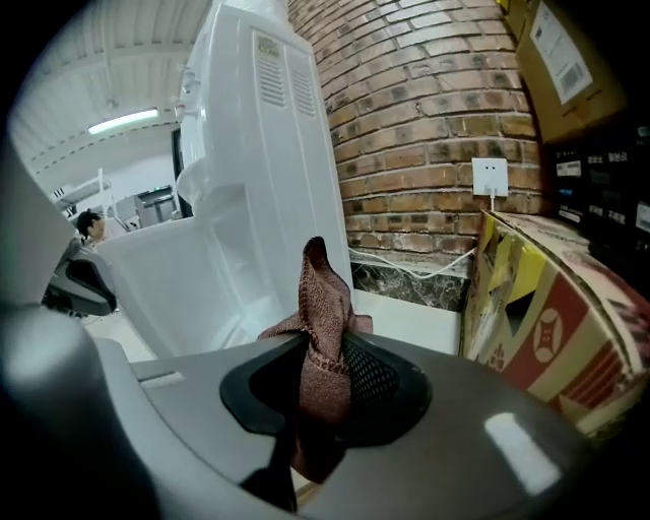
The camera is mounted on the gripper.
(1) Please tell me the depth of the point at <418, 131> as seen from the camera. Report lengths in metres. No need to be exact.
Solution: The point at <418, 131> sits about 0.29 metres away.
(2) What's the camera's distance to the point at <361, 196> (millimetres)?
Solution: It's roughly 471 millimetres from the lens.
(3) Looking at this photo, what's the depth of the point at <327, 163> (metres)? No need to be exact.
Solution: About 0.31 metres.
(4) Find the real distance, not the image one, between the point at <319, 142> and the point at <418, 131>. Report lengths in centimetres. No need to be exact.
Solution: Around 26 centimetres.
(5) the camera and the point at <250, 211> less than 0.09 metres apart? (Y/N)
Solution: N
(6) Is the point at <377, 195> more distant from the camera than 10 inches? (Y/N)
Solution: Y
